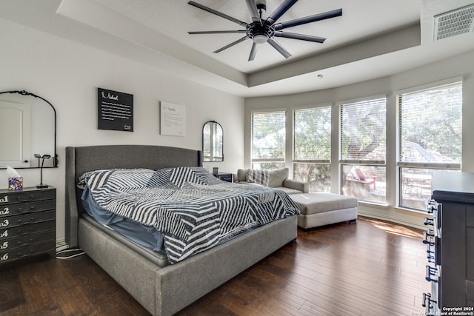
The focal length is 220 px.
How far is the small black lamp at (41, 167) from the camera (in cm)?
261.1
